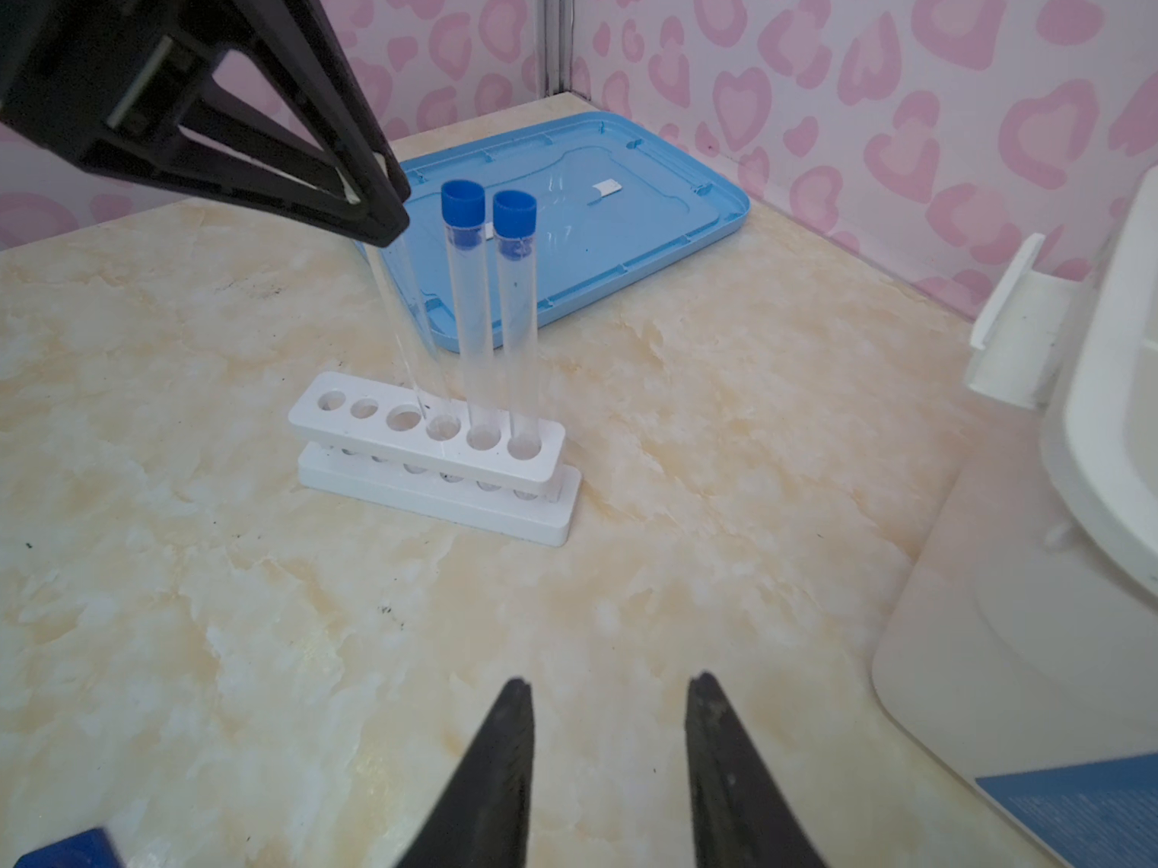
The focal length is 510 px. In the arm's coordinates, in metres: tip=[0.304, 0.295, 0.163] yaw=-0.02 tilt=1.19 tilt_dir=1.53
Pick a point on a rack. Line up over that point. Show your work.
Rack: at (434, 462)
Where the gripper would land: (581, 806)
Error right in the image: about -0.077 m
Error up in the image: about 0.126 m
Image right, in the arm's axes = (cos(yaw), sin(yaw)) = (cos(-0.02), sin(-0.02)) = (1.000, -0.020)
Image up, in the arm's axes = (-sin(yaw), cos(yaw)) = (0.020, 1.000)
Move = error right * image right + error up * image up = -0.077 * (1.000, -0.020) + 0.126 * (0.020, 1.000) = (-0.074, 0.128) m
Goal = tip + move = (0.304, 0.295) + (-0.074, 0.128) = (0.230, 0.423) m
Distance to move = sqrt((-0.074)^2 + 0.128^2) = 0.148 m
Lined up before the move (within 0.02 m)? 0.148 >= 0.02, so no
